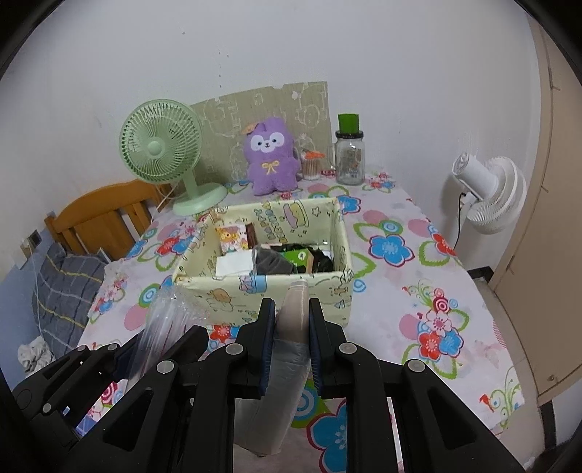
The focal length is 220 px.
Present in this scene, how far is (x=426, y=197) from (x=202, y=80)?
86.6 cm

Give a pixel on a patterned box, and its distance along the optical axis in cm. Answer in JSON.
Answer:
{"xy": [232, 237], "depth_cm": 32.5}

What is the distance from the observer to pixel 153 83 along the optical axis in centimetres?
45.6

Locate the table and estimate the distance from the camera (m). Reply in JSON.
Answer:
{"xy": [400, 290], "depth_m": 0.287}

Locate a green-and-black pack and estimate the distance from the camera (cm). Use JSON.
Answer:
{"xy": [302, 258], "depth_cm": 28.0}

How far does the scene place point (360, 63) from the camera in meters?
0.454

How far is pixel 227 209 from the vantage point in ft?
1.093

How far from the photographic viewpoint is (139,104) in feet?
1.610

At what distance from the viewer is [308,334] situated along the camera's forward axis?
0.334 ft

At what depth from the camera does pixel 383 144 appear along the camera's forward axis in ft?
2.013

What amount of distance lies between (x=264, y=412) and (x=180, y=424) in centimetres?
4.4

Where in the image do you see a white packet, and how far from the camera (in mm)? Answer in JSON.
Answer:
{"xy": [232, 263], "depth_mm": 303}

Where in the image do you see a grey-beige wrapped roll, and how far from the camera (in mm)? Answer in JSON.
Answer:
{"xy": [294, 312], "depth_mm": 105}

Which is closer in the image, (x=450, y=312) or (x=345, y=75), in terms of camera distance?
(x=450, y=312)

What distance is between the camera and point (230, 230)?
0.322 metres

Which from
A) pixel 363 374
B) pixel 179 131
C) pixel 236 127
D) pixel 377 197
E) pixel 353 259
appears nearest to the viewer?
pixel 363 374

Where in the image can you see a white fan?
(487, 193)

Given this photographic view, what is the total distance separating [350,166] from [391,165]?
0.245m

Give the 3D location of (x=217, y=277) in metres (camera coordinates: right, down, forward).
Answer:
(-0.072, 0.028, 0.216)

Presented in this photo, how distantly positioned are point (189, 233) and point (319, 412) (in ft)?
1.482

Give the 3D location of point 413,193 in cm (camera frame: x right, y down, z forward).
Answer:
(45.6, -20.5, 71.7)

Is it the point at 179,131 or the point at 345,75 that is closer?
the point at 179,131

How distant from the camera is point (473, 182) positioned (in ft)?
1.625
